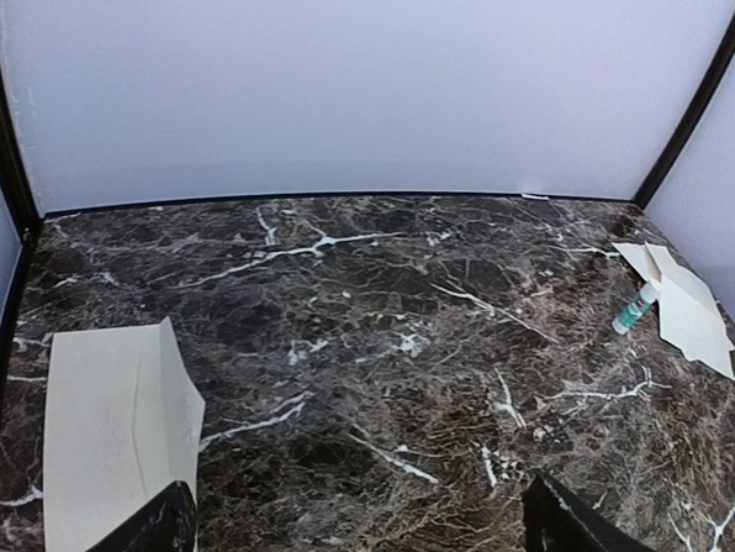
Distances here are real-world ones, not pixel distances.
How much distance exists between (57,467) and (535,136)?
754mm

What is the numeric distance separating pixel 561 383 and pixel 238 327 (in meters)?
0.35

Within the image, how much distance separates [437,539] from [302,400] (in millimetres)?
163

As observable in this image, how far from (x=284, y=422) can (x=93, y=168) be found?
385mm

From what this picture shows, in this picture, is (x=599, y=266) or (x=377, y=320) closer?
(x=377, y=320)

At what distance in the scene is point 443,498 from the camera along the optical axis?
31.4 centimetres

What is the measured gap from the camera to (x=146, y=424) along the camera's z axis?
29.5 cm

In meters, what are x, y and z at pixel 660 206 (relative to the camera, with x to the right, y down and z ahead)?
(0.703, -0.166, 0.841)

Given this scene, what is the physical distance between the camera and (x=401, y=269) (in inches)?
19.44

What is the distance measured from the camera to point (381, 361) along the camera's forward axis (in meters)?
0.40

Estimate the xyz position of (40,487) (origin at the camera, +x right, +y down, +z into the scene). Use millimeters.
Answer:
(-254, 165, 231)

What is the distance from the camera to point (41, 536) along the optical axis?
207 millimetres

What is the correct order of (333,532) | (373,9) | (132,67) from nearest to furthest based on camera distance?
(333,532) < (132,67) < (373,9)

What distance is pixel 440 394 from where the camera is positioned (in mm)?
386

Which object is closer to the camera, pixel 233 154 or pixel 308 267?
pixel 308 267

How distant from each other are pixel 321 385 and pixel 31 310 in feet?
1.01

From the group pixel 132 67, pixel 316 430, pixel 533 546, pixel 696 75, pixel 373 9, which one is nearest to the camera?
pixel 533 546

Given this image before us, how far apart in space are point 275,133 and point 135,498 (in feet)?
1.40

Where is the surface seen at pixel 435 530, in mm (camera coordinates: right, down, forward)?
(56, 201, 293)

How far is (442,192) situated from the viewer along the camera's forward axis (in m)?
0.65

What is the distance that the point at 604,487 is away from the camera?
34.3 cm

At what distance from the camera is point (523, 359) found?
437mm

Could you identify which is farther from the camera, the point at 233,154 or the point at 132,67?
the point at 233,154
